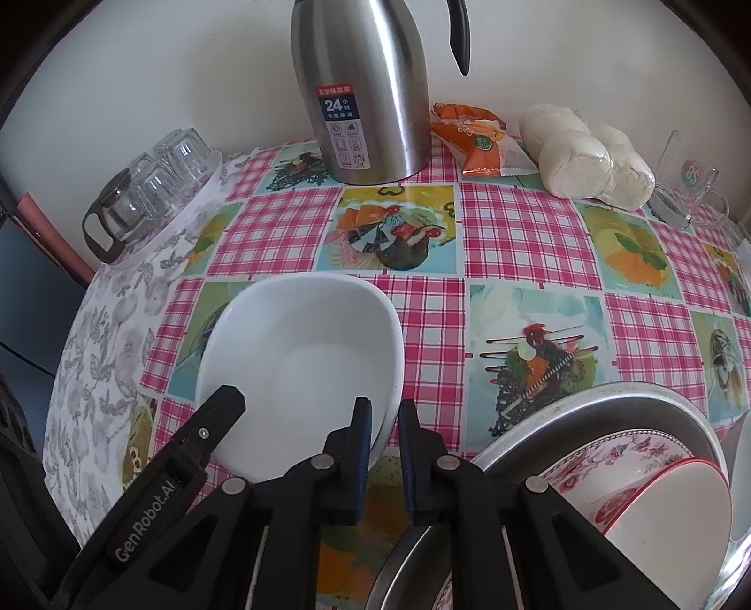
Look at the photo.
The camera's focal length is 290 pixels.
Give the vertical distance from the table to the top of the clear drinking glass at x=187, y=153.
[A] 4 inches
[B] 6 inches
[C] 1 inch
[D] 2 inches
A
